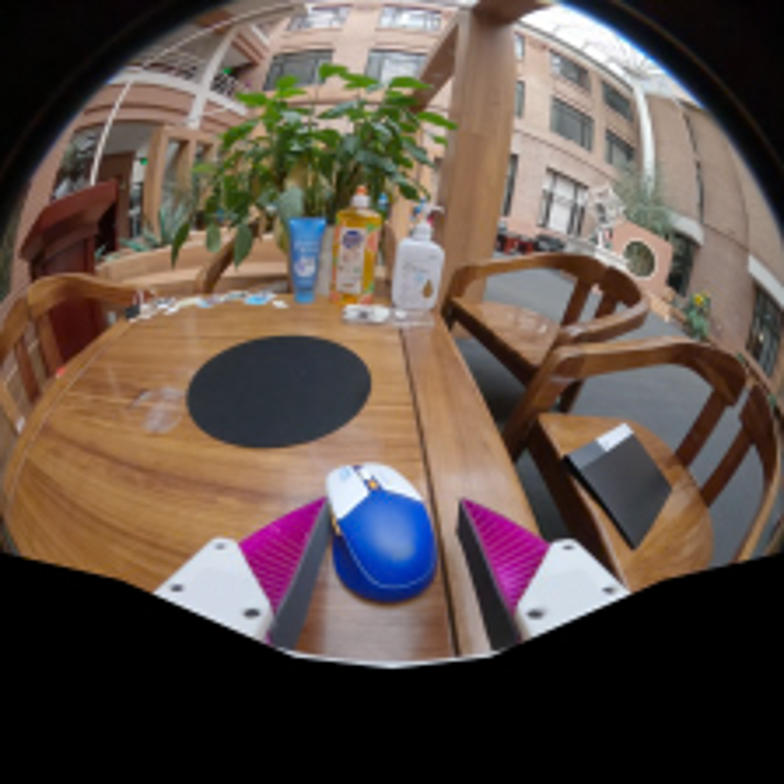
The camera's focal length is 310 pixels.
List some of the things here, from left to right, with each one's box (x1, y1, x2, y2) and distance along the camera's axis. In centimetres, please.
black round mat: [189, 336, 371, 448]; 31.7 cm
blue tube: [287, 217, 326, 301]; 46.7 cm
blue computer mouse: [326, 462, 438, 602]; 15.3 cm
yellow liquid bottle: [329, 186, 382, 304]; 46.0 cm
white pump bottle: [392, 206, 444, 312]; 49.9 cm
wooden chair: [444, 252, 648, 385]; 92.3 cm
black notebook: [564, 424, 672, 550]; 47.6 cm

